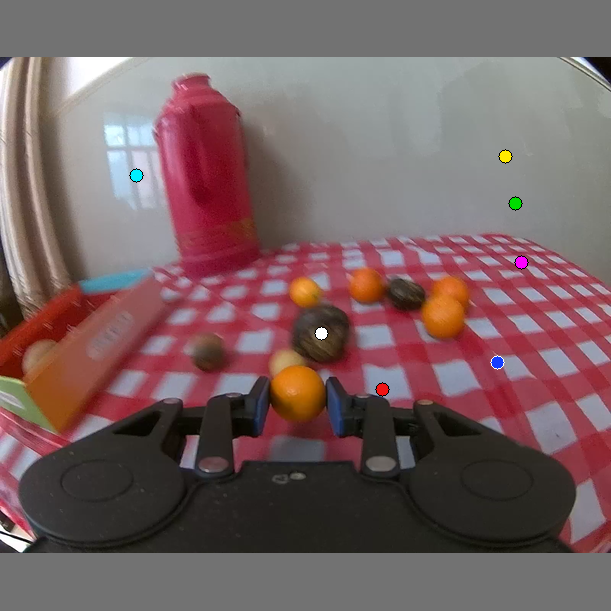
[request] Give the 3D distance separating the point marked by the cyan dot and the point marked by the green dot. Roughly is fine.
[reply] approximately 86cm
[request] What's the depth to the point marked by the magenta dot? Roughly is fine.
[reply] approximately 35cm
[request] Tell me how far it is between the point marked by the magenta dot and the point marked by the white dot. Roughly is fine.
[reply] approximately 38cm
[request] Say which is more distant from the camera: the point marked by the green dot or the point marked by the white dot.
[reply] the point marked by the green dot
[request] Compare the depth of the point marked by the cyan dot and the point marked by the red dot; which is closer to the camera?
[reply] the point marked by the red dot
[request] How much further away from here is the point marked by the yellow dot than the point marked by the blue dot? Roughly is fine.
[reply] approximately 24cm
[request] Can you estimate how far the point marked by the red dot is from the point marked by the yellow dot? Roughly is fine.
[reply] approximately 60cm
